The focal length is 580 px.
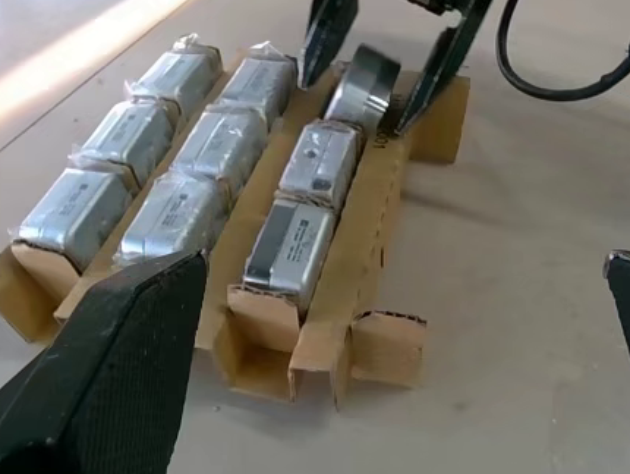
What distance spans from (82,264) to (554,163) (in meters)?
0.229

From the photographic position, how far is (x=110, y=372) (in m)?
0.066

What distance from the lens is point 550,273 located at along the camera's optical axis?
24.4 cm

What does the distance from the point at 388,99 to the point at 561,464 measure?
165 mm

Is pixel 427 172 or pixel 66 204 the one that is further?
pixel 427 172

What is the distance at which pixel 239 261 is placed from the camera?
0.723ft

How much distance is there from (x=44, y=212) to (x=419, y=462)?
167mm

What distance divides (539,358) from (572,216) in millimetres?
84

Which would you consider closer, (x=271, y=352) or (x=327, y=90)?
(x=271, y=352)

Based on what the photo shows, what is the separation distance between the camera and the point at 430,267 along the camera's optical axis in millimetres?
251

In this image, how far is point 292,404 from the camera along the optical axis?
21.0 cm

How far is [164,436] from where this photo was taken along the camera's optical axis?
0.081 m

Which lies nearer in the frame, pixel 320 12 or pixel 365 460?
pixel 365 460

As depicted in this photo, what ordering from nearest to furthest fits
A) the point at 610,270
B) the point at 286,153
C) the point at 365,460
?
the point at 610,270, the point at 365,460, the point at 286,153

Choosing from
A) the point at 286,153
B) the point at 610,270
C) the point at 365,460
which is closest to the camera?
the point at 610,270

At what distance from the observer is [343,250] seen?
22.0 centimetres

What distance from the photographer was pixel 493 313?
232mm

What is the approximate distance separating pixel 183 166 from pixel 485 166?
0.152 m

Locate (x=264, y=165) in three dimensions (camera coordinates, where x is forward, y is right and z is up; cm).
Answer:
(25.3, -2.2, 3.1)

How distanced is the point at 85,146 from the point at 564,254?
0.214 metres

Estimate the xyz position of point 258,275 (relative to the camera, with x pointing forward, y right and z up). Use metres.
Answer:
(0.204, -0.019, -0.013)

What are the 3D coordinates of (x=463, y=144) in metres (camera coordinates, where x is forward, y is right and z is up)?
(0.306, 0.080, 0.050)

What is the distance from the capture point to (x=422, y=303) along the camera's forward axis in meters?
0.238
